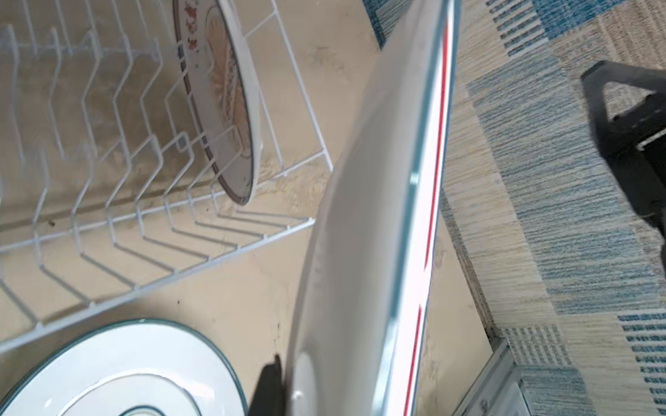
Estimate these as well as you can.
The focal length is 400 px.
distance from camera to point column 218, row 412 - 352 mm
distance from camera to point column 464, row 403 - 650 mm
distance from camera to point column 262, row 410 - 74 mm
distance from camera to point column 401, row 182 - 71 mm
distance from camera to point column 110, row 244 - 330 mm
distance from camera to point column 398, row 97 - 75 mm
